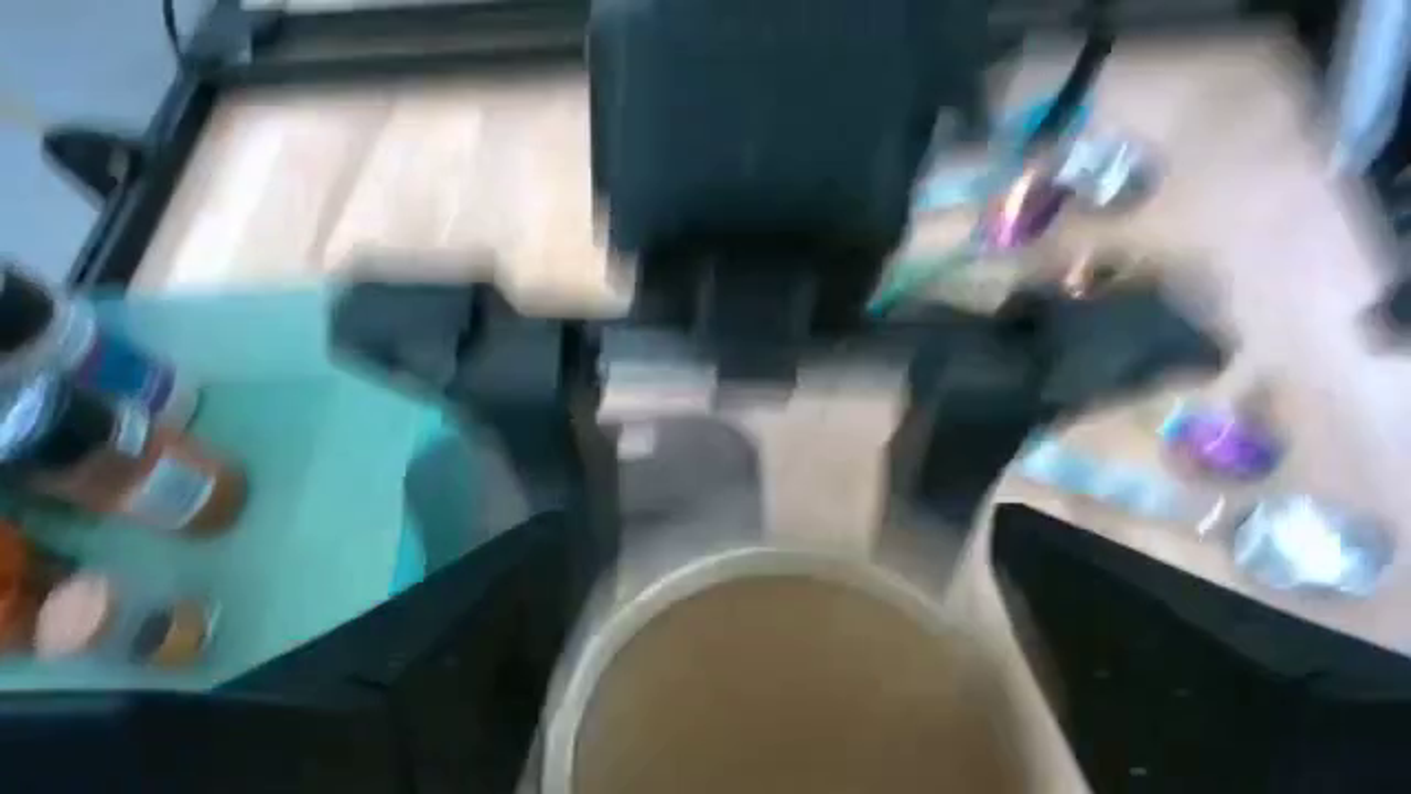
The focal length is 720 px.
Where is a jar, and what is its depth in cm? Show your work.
Position in the image: (91, 455)
Edges: (98, 512), (137, 406)
Size in pixels = √((137 − 98)² + (512 − 406)²) = 113 px
True size ≈ 4.8 cm
Depth = focal length × true size ÷ size in pixels = 720 × 4.8 ÷ 113 = 30.6 cm
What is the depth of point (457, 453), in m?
0.287
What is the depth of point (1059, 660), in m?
0.088
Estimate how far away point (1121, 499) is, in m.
0.327
